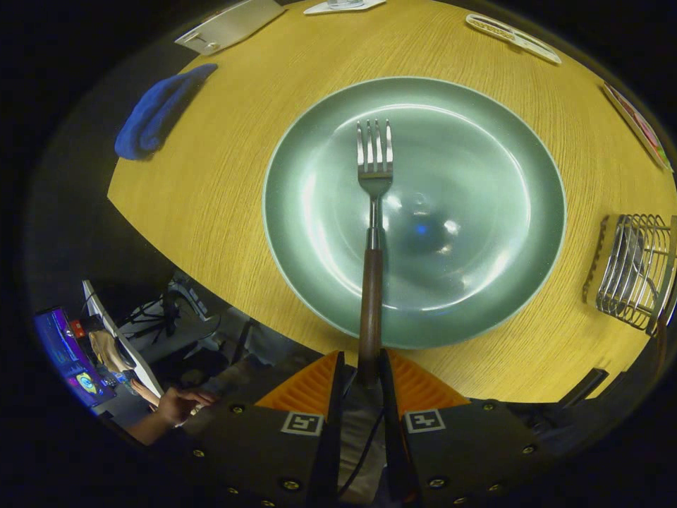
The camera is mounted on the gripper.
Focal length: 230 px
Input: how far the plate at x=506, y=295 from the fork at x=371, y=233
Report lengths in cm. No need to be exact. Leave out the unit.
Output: 11
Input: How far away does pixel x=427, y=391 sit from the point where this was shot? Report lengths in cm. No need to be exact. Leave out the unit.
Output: 8
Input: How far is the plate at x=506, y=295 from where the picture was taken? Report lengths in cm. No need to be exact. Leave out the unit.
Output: 12
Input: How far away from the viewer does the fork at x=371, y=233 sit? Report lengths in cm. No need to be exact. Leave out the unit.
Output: 14
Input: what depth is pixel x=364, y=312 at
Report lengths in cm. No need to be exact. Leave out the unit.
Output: 13
